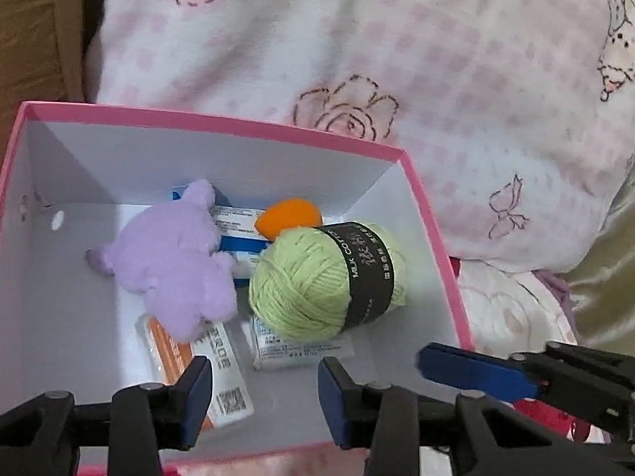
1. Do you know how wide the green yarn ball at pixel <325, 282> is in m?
0.075 m.
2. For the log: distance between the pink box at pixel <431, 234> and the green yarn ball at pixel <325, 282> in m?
0.096 m.
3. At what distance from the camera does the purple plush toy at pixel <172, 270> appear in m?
0.261 m.
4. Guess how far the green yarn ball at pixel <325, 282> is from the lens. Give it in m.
0.262 m.
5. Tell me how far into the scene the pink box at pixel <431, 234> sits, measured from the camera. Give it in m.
0.296 m.
